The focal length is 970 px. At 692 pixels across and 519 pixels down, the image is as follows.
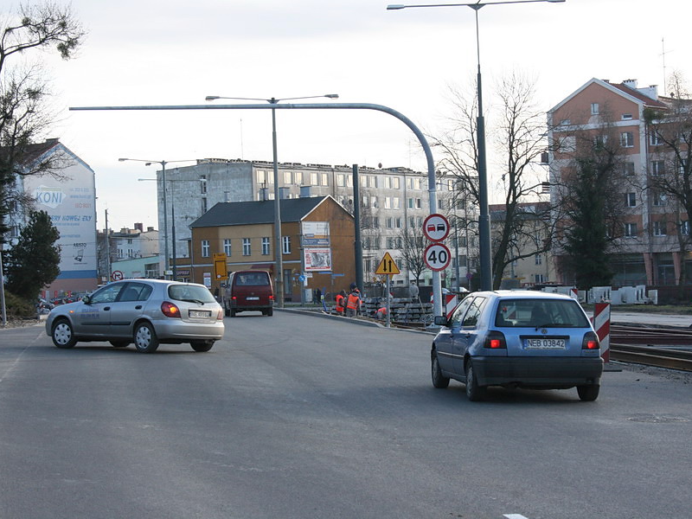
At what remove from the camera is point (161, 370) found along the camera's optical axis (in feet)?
52.0

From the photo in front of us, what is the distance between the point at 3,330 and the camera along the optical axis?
3108 cm

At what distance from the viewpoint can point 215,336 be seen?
20.1m

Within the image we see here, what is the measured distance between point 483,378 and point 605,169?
51.8 meters

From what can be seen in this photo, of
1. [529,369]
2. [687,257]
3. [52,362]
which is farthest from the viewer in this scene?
[687,257]

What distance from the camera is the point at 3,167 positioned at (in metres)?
39.8

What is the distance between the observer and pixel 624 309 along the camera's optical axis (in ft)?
164

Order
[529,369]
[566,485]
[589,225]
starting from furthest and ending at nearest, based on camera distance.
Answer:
[589,225] → [529,369] → [566,485]

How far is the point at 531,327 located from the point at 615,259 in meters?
59.3

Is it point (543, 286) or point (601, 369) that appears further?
point (543, 286)

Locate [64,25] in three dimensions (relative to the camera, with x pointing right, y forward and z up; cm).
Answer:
(-1227, 4186, 1020)

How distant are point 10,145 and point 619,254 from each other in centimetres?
4586

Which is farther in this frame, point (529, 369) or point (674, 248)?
point (674, 248)

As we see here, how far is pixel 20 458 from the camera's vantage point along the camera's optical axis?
8.03 meters

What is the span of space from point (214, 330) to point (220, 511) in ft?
46.1

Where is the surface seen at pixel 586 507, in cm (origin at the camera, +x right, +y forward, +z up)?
(156, 631, -161)

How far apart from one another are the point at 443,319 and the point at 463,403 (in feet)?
6.68

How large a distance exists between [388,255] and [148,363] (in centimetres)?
1445

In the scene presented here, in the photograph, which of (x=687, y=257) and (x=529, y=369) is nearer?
(x=529, y=369)

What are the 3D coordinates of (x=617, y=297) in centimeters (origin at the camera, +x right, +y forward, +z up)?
(1622, 5803, -225)

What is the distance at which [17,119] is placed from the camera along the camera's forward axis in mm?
43565

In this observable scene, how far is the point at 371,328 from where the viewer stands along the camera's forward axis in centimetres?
3105

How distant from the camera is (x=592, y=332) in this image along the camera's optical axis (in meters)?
11.7
